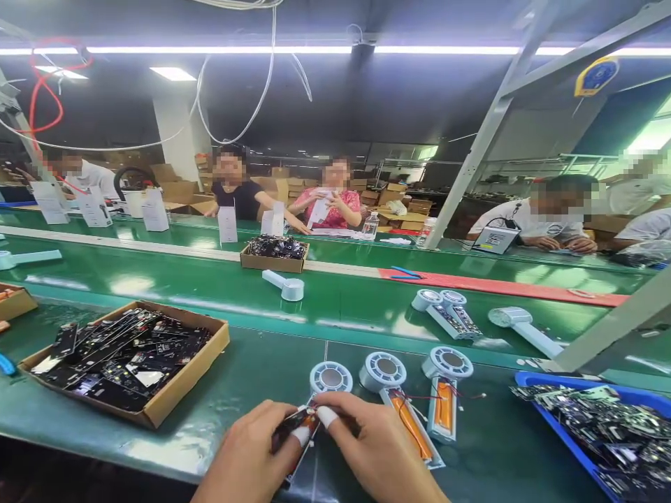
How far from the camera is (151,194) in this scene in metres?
0.892

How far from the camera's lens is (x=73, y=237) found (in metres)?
0.744

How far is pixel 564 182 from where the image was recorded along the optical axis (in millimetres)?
1245

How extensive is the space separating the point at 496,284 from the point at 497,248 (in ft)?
1.544

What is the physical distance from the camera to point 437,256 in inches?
50.48

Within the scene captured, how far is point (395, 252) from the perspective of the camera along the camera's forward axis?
1248 millimetres

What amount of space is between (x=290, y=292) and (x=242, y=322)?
144mm

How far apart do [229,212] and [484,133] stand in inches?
38.83

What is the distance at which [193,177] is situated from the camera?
4.798 m

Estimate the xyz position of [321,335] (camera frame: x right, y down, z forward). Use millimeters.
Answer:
(-32, 230, 451)

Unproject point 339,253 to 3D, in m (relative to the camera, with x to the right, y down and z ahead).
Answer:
(0.014, 0.016, 1.282)

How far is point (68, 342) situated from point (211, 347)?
207mm

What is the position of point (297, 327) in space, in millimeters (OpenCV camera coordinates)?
(-83, 217, 465)

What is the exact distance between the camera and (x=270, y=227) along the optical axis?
831mm

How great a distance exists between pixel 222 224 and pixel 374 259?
0.833 metres

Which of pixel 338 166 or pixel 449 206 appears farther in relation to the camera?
pixel 338 166

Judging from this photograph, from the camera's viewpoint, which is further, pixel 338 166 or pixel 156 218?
pixel 338 166

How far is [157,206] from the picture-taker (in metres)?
0.872

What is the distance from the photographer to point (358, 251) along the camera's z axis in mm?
1272

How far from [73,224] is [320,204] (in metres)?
1.371
